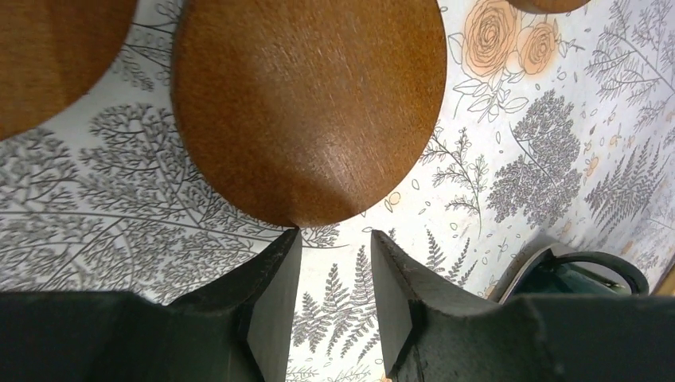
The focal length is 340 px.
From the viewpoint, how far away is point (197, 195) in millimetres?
128

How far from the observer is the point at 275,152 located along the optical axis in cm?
12.2

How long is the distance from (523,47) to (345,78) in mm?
117

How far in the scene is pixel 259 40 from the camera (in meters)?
0.104

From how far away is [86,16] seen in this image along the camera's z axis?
84 millimetres

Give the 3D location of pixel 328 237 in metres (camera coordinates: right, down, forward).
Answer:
(-0.005, 0.021, 0.168)

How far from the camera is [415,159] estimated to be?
0.514 ft

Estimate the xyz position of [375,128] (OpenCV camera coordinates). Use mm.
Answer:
(14, -27, 138)

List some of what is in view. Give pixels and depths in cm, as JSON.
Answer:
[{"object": "dark green cup", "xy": [585, 274], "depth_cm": 28.3}]

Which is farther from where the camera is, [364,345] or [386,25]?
[364,345]

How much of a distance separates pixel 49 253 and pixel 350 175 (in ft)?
0.356

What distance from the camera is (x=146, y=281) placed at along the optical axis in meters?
0.132

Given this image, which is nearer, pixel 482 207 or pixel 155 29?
pixel 155 29

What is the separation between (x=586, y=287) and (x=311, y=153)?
0.253 meters

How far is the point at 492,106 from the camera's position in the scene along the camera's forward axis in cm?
18.6

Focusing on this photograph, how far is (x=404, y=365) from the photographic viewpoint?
74mm

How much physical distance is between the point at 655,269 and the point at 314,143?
63.9cm
